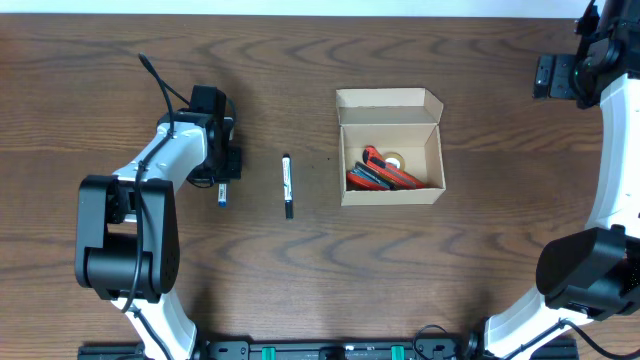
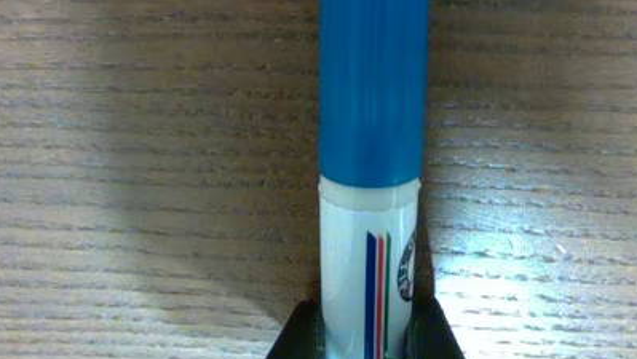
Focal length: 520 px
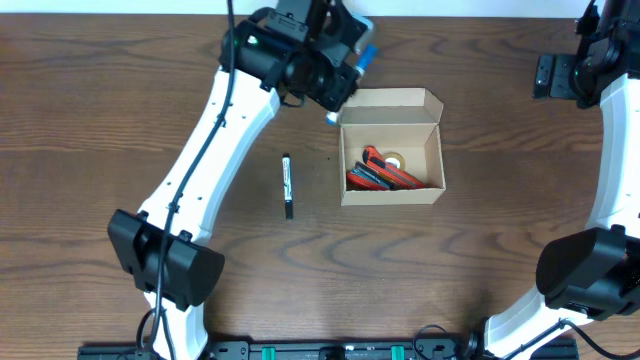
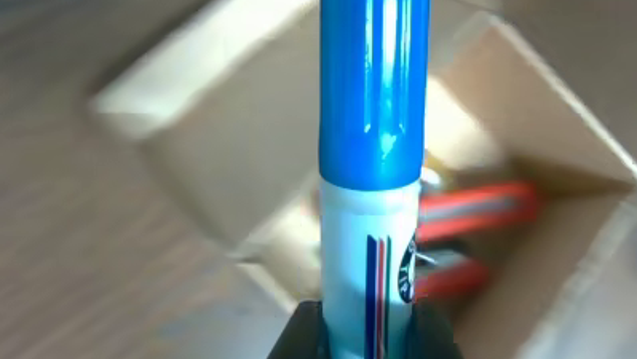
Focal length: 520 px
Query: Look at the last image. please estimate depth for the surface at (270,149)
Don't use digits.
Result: Eleven inches.
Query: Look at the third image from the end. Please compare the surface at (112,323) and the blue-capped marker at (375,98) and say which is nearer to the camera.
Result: The blue-capped marker at (375,98).
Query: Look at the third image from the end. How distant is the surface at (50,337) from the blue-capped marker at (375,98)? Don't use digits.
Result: Three inches.
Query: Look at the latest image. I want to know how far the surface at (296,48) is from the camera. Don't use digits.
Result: Thirteen inches.
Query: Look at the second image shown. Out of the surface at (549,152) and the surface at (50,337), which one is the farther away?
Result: The surface at (50,337).
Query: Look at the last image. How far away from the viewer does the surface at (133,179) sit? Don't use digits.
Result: Thirteen inches.
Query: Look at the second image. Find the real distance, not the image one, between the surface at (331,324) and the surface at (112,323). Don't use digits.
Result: Two inches.
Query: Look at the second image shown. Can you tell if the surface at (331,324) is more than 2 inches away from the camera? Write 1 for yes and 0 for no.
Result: 1
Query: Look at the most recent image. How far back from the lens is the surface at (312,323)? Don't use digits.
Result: Three inches.
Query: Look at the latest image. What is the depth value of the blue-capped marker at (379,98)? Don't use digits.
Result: Three inches.
